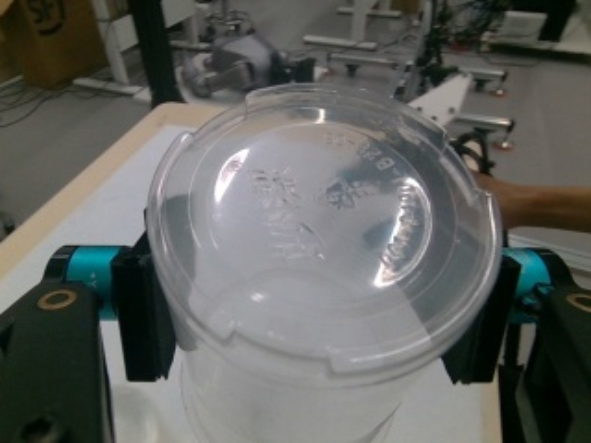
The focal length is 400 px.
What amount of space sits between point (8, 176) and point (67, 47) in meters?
1.00

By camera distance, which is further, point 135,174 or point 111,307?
point 135,174

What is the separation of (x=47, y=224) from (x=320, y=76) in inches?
75.70

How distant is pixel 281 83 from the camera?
1954mm

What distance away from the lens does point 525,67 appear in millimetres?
2258

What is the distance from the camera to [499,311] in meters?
0.09

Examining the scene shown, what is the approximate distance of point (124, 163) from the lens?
1.959ft

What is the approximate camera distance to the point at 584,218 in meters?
0.43

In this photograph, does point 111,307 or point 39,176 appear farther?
point 39,176

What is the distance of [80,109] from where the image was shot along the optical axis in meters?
1.97

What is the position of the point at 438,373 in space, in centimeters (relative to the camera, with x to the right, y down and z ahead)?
(12.4, 13.3, 36.0)

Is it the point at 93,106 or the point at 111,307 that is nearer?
the point at 111,307

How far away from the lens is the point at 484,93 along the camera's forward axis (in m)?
2.03

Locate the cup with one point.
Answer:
(285,407)

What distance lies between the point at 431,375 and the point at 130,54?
2.58 meters

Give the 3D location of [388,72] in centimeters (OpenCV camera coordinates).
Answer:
(50.8, -82.0, 225.6)

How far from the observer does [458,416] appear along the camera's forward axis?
1.099ft

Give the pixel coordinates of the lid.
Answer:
(322, 222)

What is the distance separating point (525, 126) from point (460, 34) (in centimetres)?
89.9
